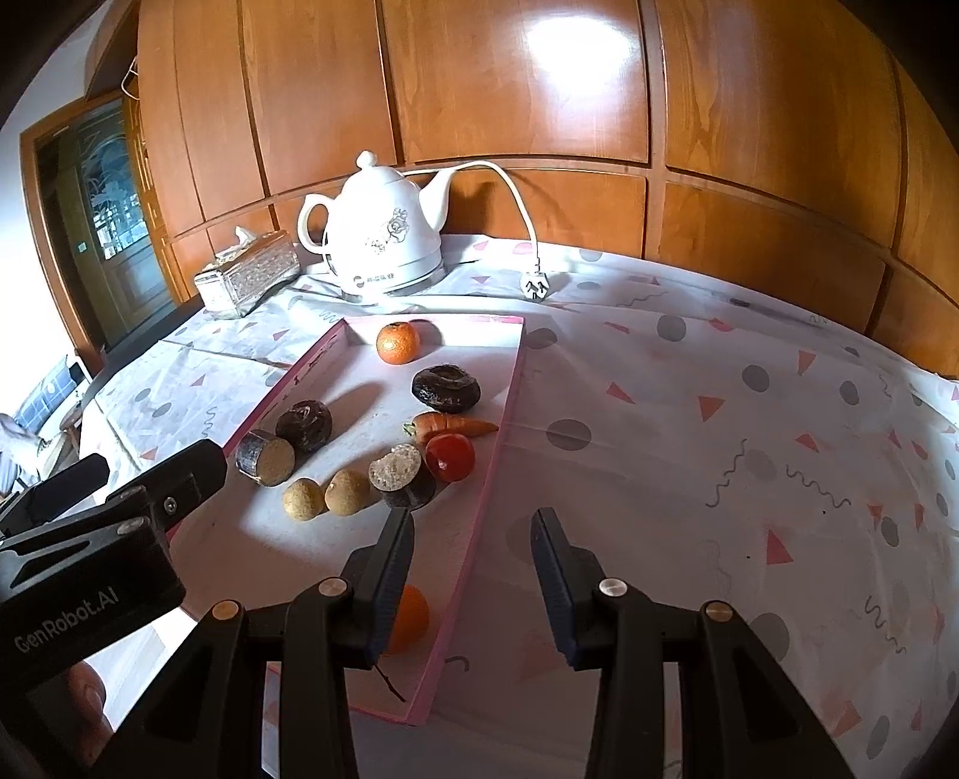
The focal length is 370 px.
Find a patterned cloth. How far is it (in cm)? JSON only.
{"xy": [707, 434], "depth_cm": 23.5}
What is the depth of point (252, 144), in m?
0.531
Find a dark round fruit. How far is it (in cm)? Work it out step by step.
Position in the image: (444, 388)
Opposite edges: (412, 388), (479, 388)
Apparent size = 479 - 412 = 67 px
True size ≈ 4.7 cm
Depth = focal length * true size / apparent size = 370 * 4.7 / 67 = 26.0 cm
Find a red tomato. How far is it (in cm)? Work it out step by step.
Position in the image: (451, 455)
Opposite edges: (425, 457), (475, 457)
Apparent size = 475 - 425 = 50 px
True size ≈ 2.8 cm
Depth = focal length * true size / apparent size = 370 * 2.8 / 50 = 20.7 cm
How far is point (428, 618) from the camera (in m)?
0.150
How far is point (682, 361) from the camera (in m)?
0.299
